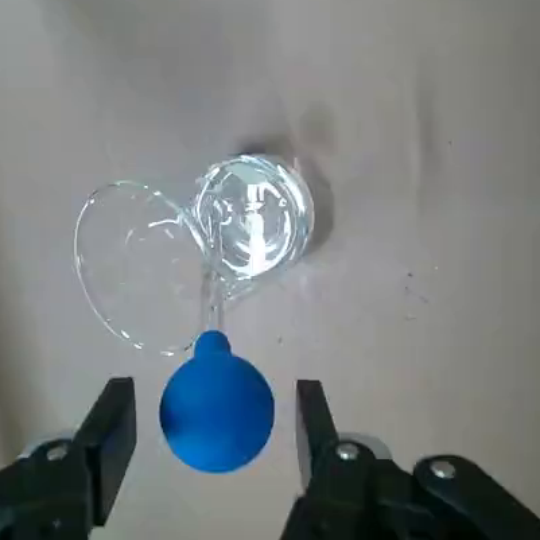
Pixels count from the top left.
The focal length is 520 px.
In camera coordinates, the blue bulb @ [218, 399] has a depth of 0.146m.
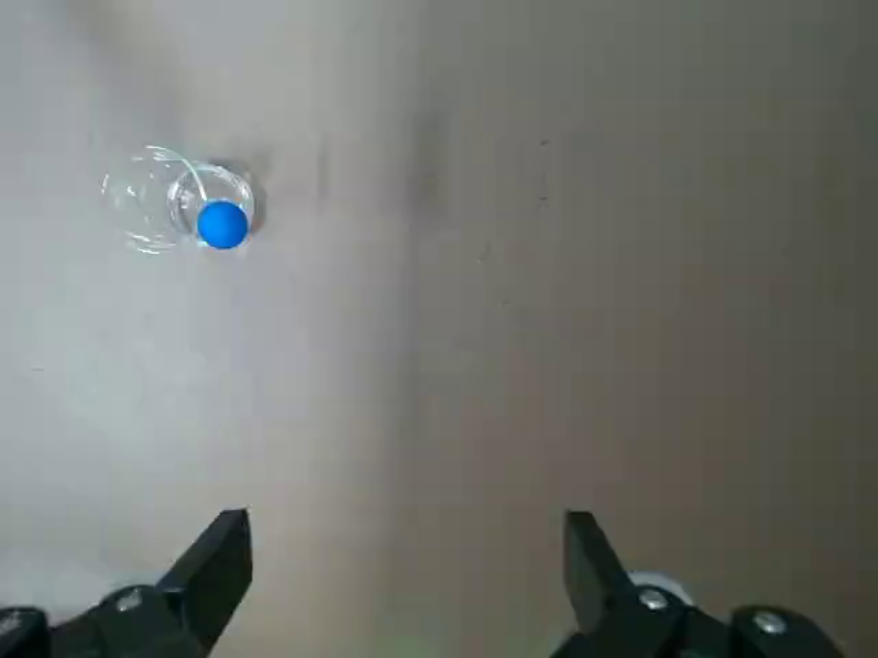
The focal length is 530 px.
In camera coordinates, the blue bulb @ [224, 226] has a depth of 0.448m.
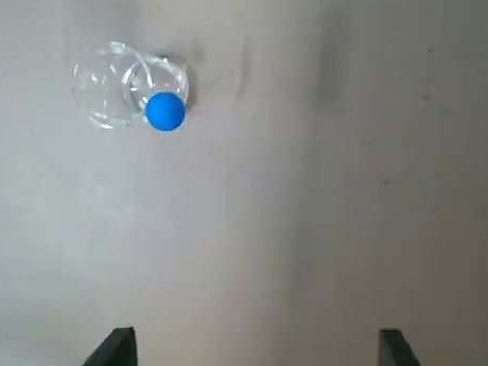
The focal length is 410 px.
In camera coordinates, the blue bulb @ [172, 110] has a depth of 0.424m.
